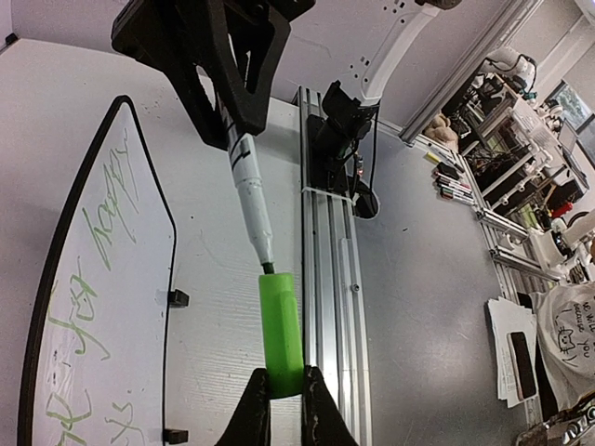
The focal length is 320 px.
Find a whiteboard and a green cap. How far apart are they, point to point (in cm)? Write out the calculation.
Whiteboard: at (91, 386), depth ≈ 14.4 cm
Green cap: at (284, 358), depth ≈ 8.8 cm
Offset in the image plane ≈ 13.0 cm
Depth offset = 14.4 - 8.8 = 5.6 cm
Distance = √(offset in the image plane² + depth offset²) = √(13.0² + 5.6²) = 14.2 cm
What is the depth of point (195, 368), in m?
0.32
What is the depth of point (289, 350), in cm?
8.8
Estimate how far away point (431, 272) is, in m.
0.55
